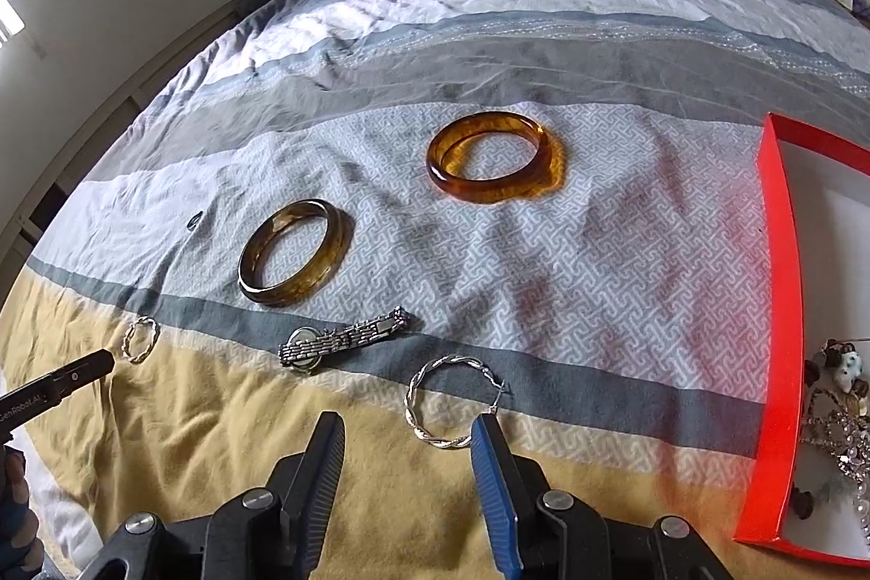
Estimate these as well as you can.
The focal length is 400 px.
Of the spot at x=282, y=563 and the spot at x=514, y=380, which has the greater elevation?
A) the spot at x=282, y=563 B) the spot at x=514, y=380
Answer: A
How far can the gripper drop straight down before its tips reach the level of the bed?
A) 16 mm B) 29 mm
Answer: B
